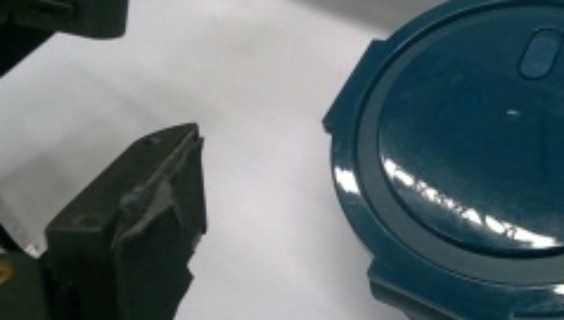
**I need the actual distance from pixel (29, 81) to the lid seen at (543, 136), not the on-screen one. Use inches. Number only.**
16.6

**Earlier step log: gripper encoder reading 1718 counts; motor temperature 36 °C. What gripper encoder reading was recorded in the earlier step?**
The recorded gripper encoder reading was 1718 counts.

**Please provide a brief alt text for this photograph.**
Gripper near a blue item on a white surface

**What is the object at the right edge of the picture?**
A round blue lid with clips

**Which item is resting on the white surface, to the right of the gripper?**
A round, blue lidded object is resting on the white surface to the right of the gripper.

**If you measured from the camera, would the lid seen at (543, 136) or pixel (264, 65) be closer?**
lid seen at (543, 136)

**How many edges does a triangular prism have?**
Nine edges

